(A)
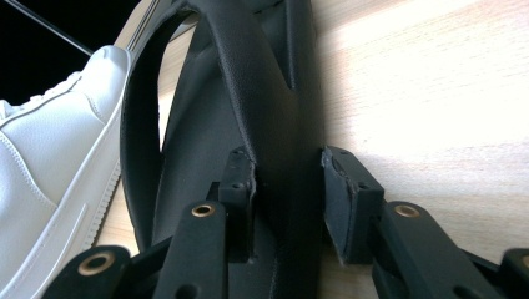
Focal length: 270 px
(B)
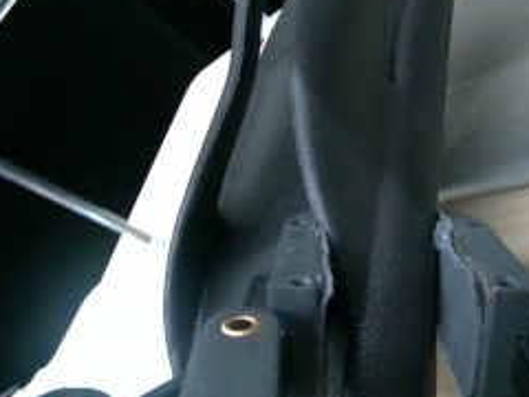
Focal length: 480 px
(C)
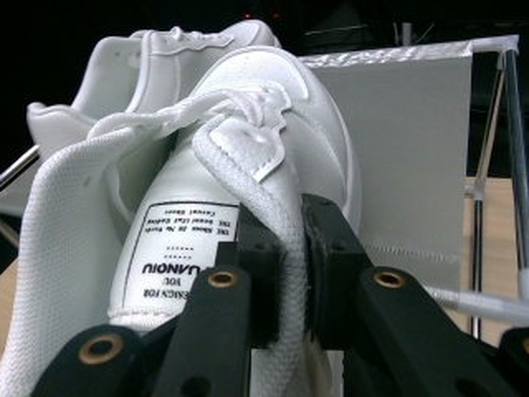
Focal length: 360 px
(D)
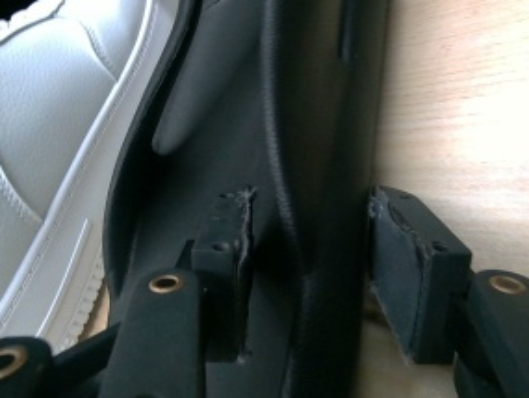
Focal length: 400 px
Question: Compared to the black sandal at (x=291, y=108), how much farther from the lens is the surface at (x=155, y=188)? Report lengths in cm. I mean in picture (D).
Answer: The surface at (x=155, y=188) is more remote from the camera than the black sandal at (x=291, y=108) by 9.3 centimetres.

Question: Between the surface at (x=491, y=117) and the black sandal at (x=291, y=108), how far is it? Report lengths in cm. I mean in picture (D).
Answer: The direct distance between the black sandal at (x=291, y=108) and the surface at (x=491, y=117) works out to 5.7 centimetres.

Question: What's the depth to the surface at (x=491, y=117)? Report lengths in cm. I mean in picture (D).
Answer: The surface at (x=491, y=117) has a depth from the camera of 10.5 centimetres.

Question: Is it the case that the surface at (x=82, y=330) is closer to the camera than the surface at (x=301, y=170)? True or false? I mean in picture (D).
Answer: false

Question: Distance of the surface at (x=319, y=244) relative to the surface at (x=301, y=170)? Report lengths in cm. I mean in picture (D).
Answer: Straight-line distance, the surface at (x=301, y=170) to the surface at (x=319, y=244): 1.6 centimetres.

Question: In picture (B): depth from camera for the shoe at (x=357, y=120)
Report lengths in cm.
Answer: From the lens, the shoe at (x=357, y=120) is about 11.3 centimetres away.

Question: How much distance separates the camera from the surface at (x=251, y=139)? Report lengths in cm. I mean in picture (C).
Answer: The surface at (x=251, y=139) has a depth from the camera of 11.1 centimetres.

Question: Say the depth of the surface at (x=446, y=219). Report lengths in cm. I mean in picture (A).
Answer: The distance from the camera to the surface at (x=446, y=219) is 8.4 centimetres.

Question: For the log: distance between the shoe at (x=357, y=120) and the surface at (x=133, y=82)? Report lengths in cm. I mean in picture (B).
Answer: The actual distance between the shoe at (x=357, y=120) and the surface at (x=133, y=82) is close to 147.3 centimetres.

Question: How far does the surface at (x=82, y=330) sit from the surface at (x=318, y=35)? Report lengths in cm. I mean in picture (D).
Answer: The distance from the surface at (x=318, y=35) to the surface at (x=82, y=330) is 16.6 centimetres.

